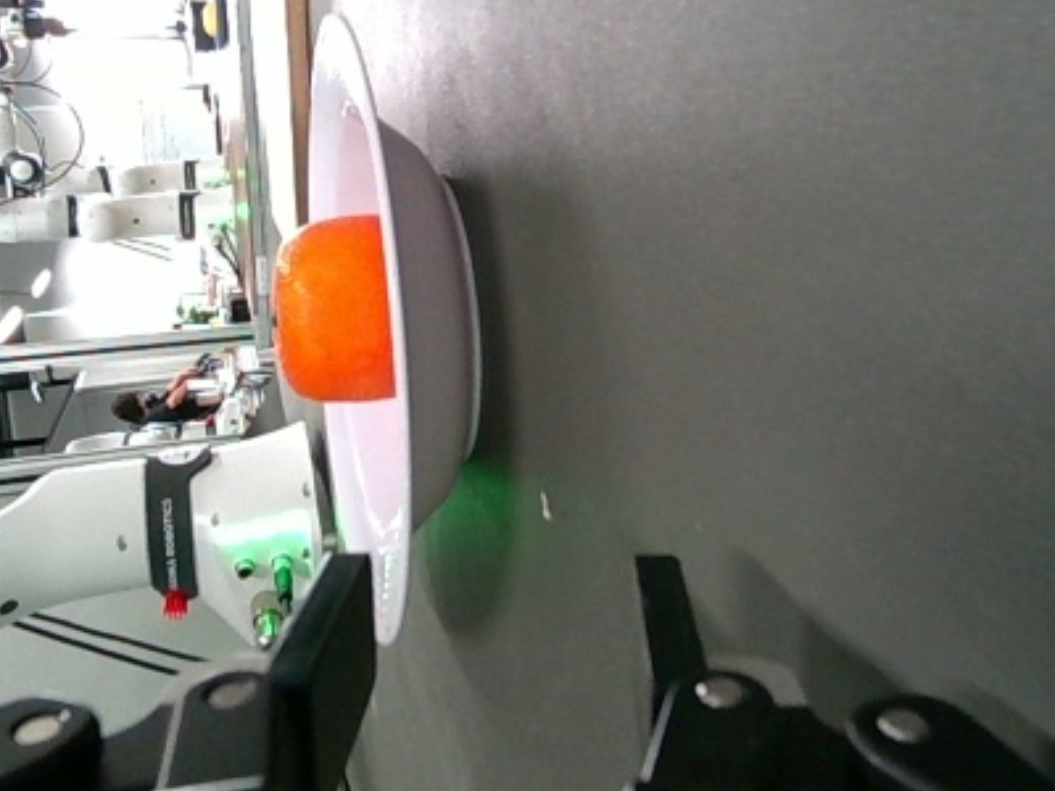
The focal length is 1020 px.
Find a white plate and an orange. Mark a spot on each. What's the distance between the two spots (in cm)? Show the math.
White plate: at (425, 249), depth ~ 29.5 cm
Orange: at (333, 293), depth ~ 32.4 cm
Offset in the image plane ~ 3.5 cm
Depth offset = 32.4 - 29.5 = 2.9 cm
Total distance = sqrt(offset in the image plane**2 + depth offset**2) = sqrt(3.5**2 + 2.9**2) = 4.5 cm
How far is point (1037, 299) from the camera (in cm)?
10.5
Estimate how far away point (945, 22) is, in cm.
11.5
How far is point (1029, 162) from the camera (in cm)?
10.5
